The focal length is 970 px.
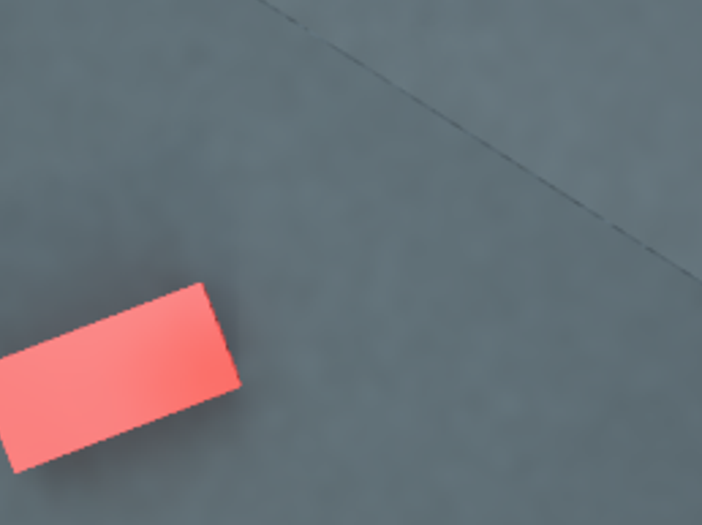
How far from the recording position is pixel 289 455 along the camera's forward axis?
1.305 ft

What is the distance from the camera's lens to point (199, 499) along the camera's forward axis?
1.288 feet

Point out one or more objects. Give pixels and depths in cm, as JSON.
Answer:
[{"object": "block", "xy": [107, 376], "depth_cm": 35.6}]

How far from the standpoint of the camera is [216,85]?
39.7cm

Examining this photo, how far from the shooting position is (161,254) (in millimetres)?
393
